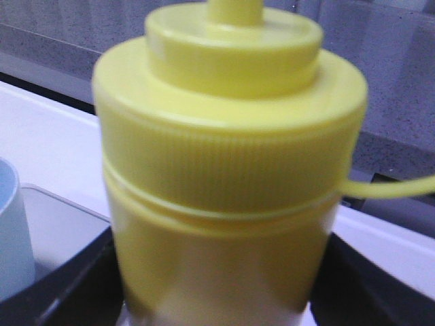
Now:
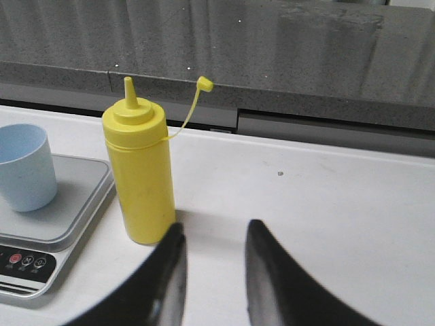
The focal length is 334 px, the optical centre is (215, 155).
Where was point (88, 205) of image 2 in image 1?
out of view
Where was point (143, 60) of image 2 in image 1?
hidden
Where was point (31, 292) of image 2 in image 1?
out of view
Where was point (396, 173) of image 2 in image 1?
out of view
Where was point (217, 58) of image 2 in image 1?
hidden
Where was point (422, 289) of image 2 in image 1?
out of view
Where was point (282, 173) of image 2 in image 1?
out of view
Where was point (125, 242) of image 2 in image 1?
out of view
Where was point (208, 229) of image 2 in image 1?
out of view
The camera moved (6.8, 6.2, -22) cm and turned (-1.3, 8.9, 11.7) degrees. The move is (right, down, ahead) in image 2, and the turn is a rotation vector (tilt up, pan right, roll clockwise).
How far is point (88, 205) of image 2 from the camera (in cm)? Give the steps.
In image 1: out of view, so can't triangulate
Depth ≈ 40.4 cm
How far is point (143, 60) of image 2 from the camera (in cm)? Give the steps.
In image 1: hidden, so can't triangulate
Depth ≈ 61.0 cm
